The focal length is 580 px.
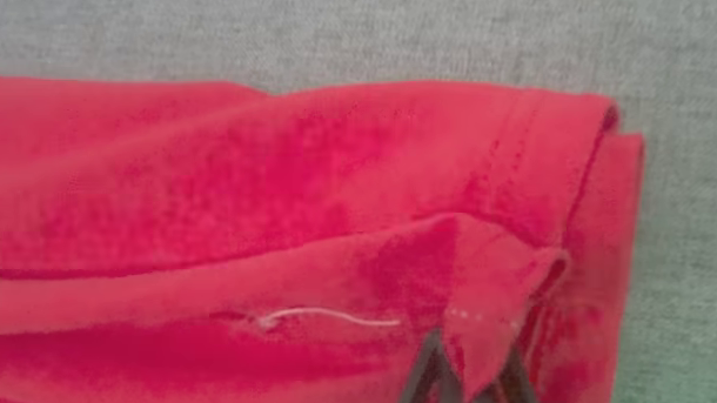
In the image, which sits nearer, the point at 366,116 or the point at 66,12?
the point at 366,116

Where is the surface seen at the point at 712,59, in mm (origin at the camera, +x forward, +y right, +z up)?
(116, 76, 31)

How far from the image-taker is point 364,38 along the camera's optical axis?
0.15 m

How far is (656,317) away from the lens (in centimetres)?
10.3

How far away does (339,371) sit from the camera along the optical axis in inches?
4.40

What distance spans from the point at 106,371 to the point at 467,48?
10.8 cm

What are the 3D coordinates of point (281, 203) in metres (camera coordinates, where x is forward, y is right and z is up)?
(0.122, -0.015, -0.001)

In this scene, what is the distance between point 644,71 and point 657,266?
0.04 meters

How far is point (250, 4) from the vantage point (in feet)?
0.54

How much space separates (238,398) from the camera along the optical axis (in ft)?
0.38

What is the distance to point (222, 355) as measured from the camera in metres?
0.12

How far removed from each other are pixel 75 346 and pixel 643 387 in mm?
119

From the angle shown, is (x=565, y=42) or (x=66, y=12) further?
(x=66, y=12)

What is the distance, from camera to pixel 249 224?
12.5 cm

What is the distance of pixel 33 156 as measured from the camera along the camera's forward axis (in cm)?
15.6

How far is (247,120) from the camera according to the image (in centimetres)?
12.6

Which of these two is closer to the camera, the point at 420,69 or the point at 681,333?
the point at 681,333

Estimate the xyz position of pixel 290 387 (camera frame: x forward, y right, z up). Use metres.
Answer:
(0.114, -0.013, -0.036)

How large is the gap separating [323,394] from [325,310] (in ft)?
0.05

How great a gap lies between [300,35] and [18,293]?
0.09m

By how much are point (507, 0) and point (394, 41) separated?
29mm
